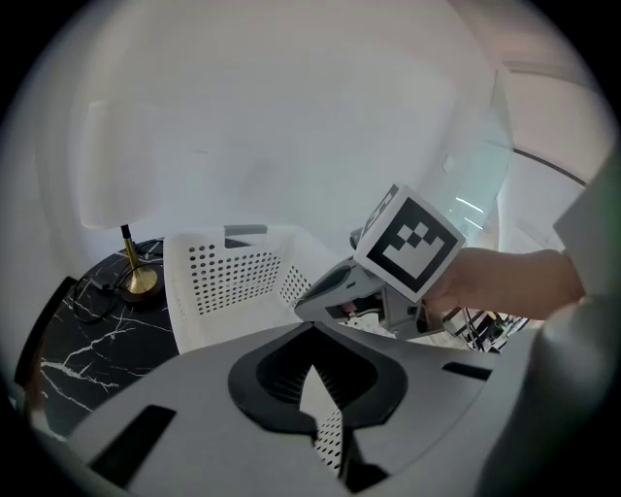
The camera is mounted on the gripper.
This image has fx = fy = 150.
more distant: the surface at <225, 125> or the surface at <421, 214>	surface at <225, 125>
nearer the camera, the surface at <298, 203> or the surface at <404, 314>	surface at <404, 314>
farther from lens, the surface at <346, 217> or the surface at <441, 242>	surface at <346, 217>
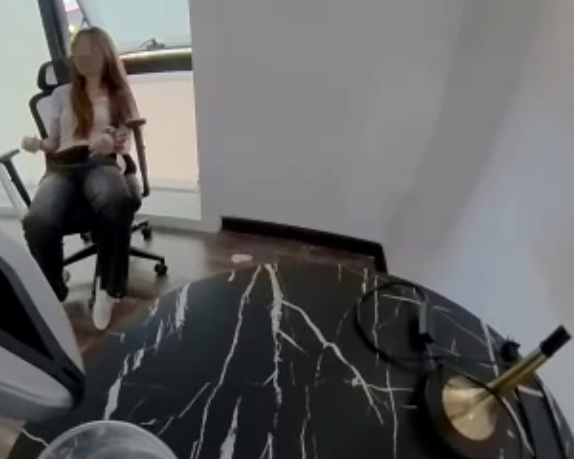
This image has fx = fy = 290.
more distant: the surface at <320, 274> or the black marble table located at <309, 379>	surface at <320, 274>
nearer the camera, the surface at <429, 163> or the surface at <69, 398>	surface at <69, 398>
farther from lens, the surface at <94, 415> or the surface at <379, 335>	surface at <379, 335>
